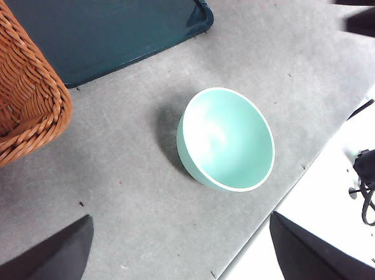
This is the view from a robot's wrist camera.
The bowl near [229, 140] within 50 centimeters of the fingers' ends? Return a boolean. true
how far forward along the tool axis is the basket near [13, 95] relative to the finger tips roughly 15.2 centimeters
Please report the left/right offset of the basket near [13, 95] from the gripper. left: 15.1 centimeters
